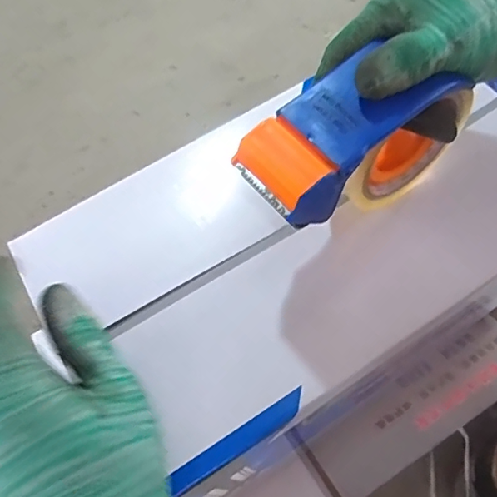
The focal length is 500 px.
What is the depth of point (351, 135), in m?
0.294
